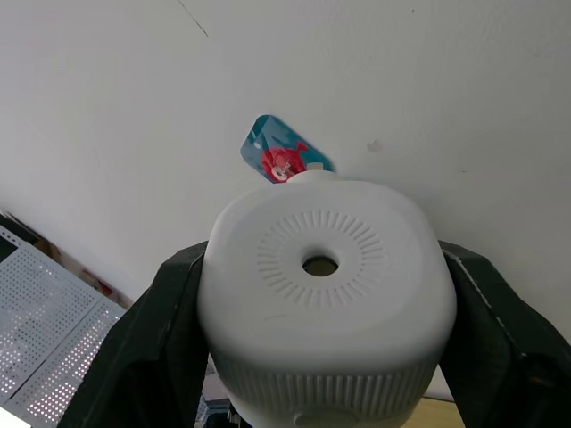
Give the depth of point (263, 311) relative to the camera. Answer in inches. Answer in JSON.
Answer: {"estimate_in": 2.7}
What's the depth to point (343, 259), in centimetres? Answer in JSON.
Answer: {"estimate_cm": 7.7}
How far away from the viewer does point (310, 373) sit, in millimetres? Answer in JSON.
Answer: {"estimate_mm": 62}
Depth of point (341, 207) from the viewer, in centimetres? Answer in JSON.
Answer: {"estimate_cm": 8.6}
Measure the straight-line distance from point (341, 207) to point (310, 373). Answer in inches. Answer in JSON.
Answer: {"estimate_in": 1.6}
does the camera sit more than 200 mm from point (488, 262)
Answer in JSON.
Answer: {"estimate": false}
